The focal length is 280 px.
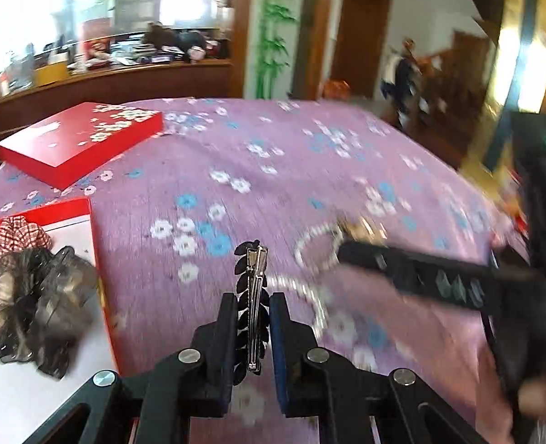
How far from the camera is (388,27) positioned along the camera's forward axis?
3728mm

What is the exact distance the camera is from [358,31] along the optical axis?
3.717 metres

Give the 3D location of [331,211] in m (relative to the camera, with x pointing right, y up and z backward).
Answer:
(0.068, 0.012, -0.321)

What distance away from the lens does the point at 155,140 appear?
1.387 feet

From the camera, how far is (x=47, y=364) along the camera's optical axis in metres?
0.104

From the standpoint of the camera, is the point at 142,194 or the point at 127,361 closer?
the point at 127,361

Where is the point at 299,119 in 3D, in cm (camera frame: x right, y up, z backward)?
(6.0, 22.4, -58.4)

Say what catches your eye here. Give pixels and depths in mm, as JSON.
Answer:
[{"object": "red checked scrunchie", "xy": [14, 243], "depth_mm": 157}]

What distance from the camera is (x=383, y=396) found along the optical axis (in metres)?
0.064

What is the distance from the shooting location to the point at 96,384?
0.186 feet

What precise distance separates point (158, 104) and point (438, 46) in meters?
5.079

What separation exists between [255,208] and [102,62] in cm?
77.9

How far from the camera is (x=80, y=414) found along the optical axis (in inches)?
1.82

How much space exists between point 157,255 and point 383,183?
33.5cm

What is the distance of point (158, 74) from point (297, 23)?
1.708 feet

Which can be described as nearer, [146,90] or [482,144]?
[146,90]

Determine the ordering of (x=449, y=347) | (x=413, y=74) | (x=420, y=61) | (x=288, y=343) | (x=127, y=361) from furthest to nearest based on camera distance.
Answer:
(x=413, y=74)
(x=420, y=61)
(x=449, y=347)
(x=127, y=361)
(x=288, y=343)

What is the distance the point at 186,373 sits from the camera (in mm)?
68
